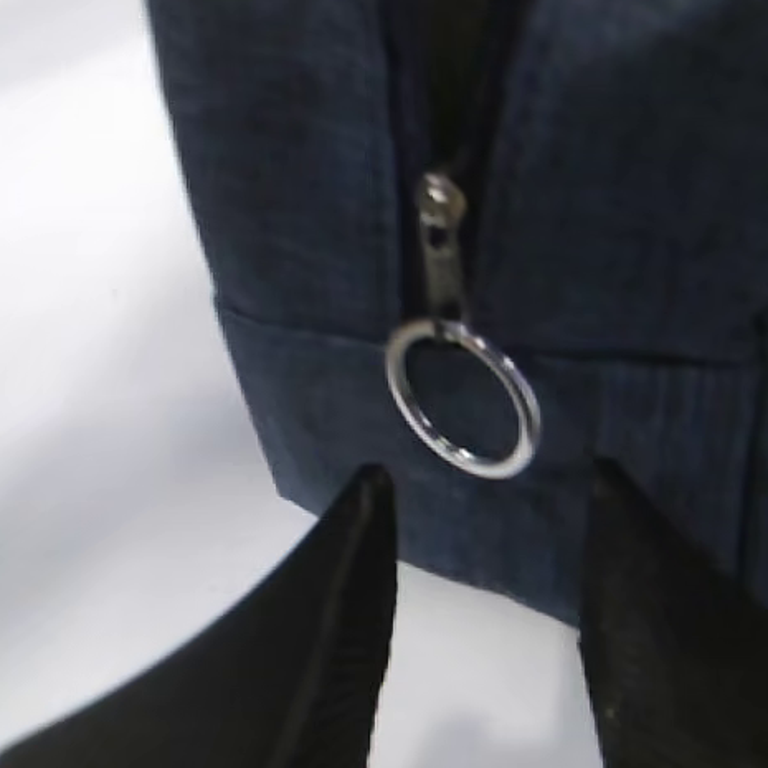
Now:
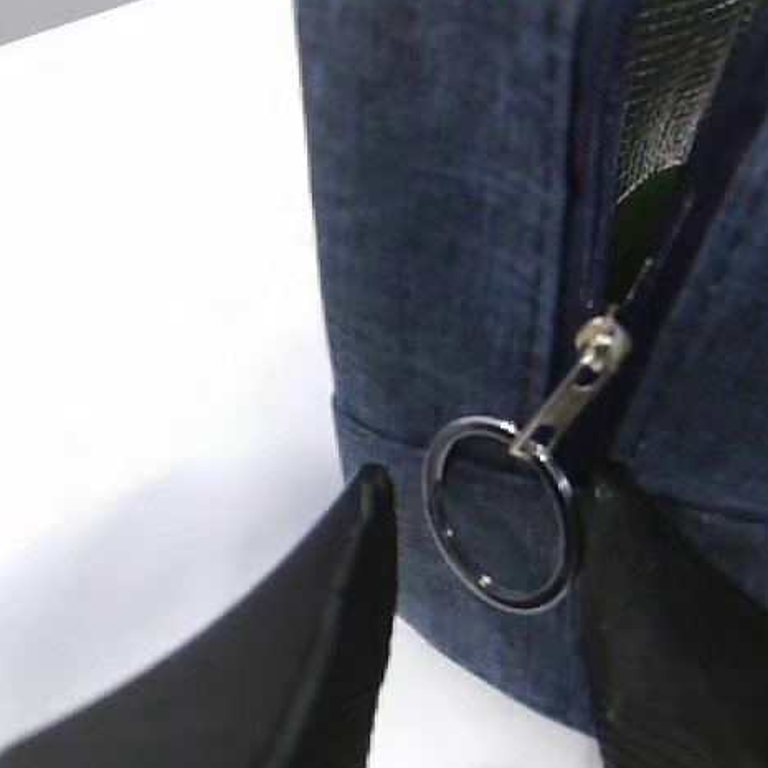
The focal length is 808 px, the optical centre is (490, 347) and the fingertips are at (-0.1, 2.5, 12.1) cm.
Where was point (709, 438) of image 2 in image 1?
[544, 283]
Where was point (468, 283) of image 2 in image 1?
[317, 160]
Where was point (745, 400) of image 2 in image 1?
[567, 240]
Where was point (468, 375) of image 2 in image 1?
[330, 250]
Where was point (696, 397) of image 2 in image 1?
[526, 243]
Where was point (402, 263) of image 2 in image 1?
[253, 146]
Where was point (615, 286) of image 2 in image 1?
[440, 143]
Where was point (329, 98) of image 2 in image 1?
out of view
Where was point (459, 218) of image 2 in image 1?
[300, 98]
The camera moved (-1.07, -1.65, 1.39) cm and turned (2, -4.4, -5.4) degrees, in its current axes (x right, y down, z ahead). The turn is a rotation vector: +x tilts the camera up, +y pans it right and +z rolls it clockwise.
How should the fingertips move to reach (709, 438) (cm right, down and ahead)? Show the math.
In image 1: (544, 283)
Lens distortion: small
With the camera's turn undone = (544, 283) rotated by (-2, 4.4, 5.4) degrees = (611, 319)
Parallax in y = 319 - 438 = -119 px
Pixels from centre = 319 - 347 = -28 px
Depth = (focal length · move down - pixels from centre · move ahead) / parallax = (808 · (-1.65) - (-28) · 1.39) / (-119) = (-1333.2 - (-38.92)) / (-119) = -1294.28 / (-119) = 10.9 cm
Right of the camera = (x - centre x) · depth / focal length = (709 - 490) · 10.9 / 808 = 3.0 cm
Down from the camera = (y - centre y) · depth / focal length = (438 - 347) · 10.9 / 808 = 1.2 cm
Offset = (right, down, depth) - fingertips = (3.0, 1.2, 10.9) - (-0.1, 2.5, 12.1) = (3.1, -1.3, -1.2) cm
Between the fingers? maybe
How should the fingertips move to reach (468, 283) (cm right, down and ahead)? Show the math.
In image 1: (317, 160)
Lens distortion: small
With the camera's turn undone = (317, 160) rotated by (-2, 4.4, 5.4) degrees = (399, 179)
Parallax in y = 179 - 283 = -104 px
Pixels from centre = 179 - 347 = -168 px
Depth = (focal length · move down - pixels from centre · move ahead) / parallax = (808 · (-1.65) - (-168) · 1.39) / (-104) = (-1333.2 - (-233.52)) / (-104) = -1099.68 / (-104) = 10.6 cm
Right of the camera = (x - centre x) · depth / focal length = (468 - 490) · 10.6 / 808 = -0.3 cm
Down from the camera = (y - centre y) · depth / focal length = (283 - 347) · 10.6 / 808 = -0.8 cm
Offset = (right, down, depth) - fingertips = (-0.3, -0.8, 10.6) - (-0.1, 2.5, 12.1) = (-0.2, -3.3, -1.5) cm
Between the fingers? no
